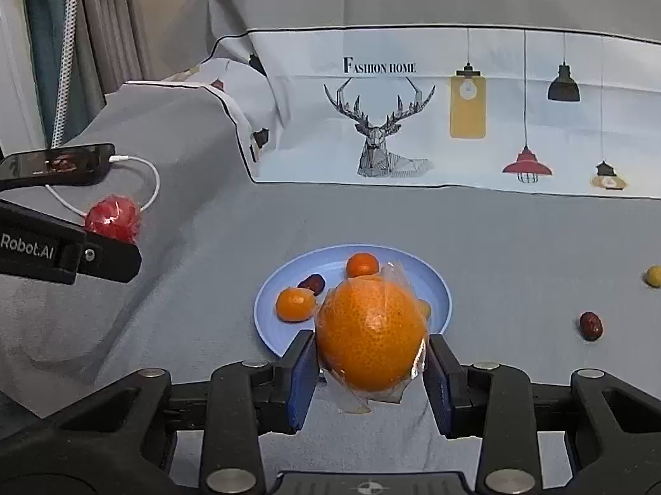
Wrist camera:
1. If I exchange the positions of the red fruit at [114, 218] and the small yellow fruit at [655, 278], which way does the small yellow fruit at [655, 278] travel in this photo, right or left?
Left.
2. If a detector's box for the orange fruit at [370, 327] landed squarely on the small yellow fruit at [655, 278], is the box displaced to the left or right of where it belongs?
Right.
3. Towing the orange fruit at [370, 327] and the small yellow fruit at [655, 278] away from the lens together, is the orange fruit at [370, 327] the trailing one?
Yes.
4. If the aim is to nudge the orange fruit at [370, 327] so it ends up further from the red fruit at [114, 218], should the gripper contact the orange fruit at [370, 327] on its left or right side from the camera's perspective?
Left.
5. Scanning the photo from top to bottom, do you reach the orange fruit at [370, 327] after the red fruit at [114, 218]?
Yes.
